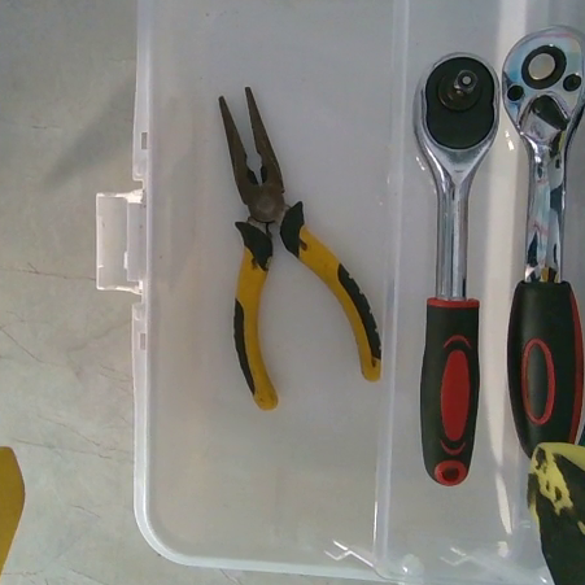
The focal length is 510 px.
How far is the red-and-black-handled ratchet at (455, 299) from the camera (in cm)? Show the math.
Physical size ≈ 14.8 cm
Edges: (455, 53), (455, 484)
Apparent size = 484 − 53 = 431 px
Distance from the camera = focal length × physical size / apparent size = 510 × 14.8 / 431 = 17.5 cm
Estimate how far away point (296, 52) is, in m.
0.26
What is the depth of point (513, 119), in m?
0.17
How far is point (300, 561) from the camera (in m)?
0.20
